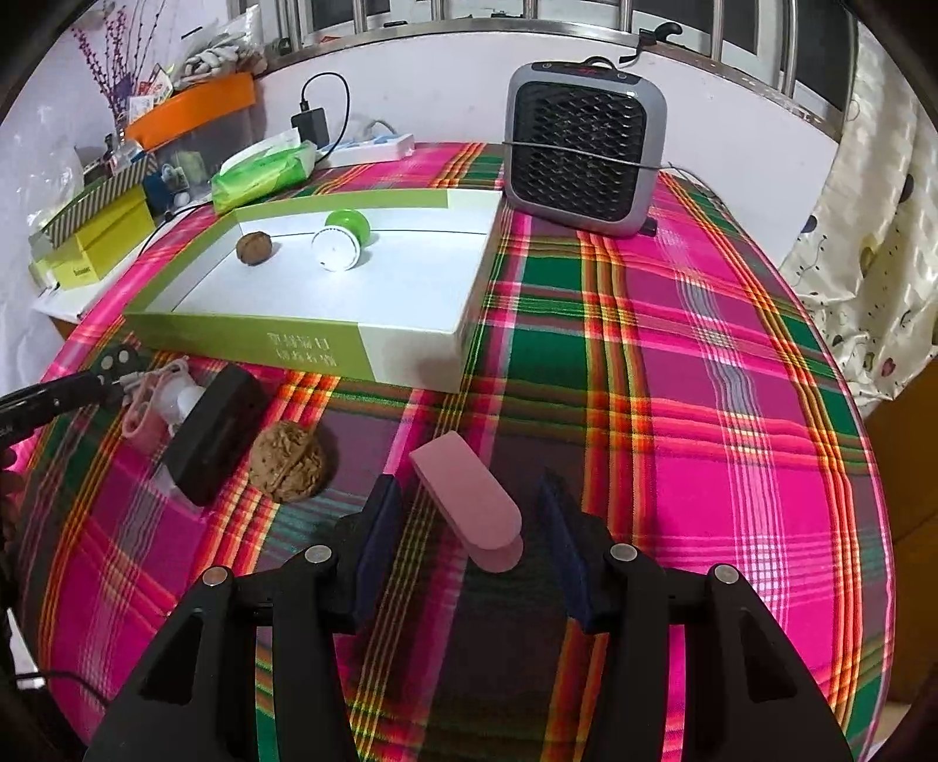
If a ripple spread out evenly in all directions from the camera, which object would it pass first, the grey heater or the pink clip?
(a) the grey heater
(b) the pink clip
b
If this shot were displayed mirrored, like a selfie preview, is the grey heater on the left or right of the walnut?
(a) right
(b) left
b
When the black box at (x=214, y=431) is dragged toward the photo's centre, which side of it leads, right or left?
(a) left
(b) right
b
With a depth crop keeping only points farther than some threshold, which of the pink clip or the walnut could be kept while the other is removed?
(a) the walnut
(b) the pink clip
a
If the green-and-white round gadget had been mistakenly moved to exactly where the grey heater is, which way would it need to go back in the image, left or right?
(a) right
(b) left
b
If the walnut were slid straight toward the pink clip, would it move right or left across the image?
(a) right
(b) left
a
